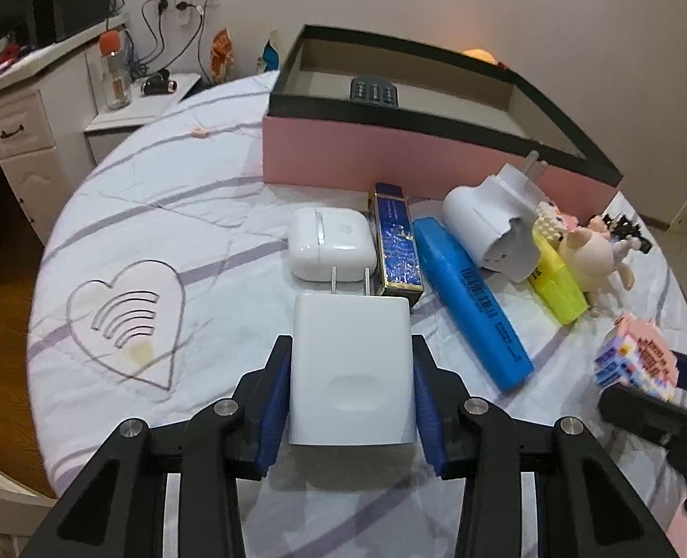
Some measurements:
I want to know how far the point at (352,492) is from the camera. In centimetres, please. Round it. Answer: 10 centimetres.
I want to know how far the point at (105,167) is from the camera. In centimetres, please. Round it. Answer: 18 centimetres.
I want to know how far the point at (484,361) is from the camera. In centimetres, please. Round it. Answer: 14 centimetres.
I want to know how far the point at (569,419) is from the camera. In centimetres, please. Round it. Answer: 6 centimetres.
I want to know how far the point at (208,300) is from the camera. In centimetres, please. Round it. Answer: 14 centimetres.
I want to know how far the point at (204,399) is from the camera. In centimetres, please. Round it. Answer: 11 centimetres.
